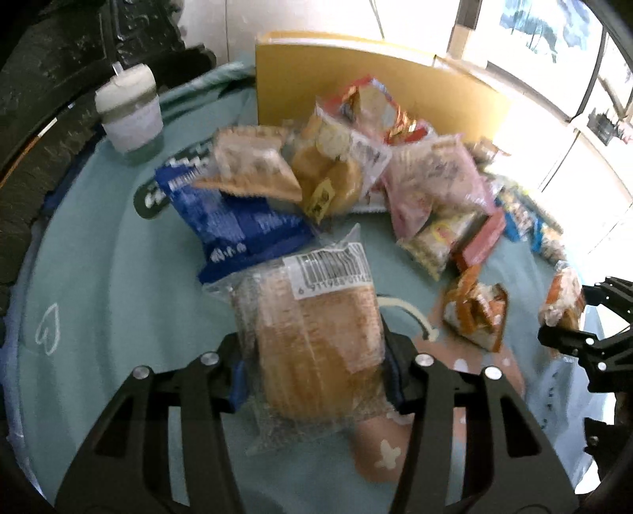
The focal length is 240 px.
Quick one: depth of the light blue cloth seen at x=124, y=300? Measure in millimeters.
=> About 138 millimeters.
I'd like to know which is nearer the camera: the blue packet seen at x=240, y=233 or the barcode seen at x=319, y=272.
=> The barcode.
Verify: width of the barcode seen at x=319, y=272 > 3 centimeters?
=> Nope.
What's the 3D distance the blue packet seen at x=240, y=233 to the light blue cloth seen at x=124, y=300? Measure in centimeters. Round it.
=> About 11 centimeters.
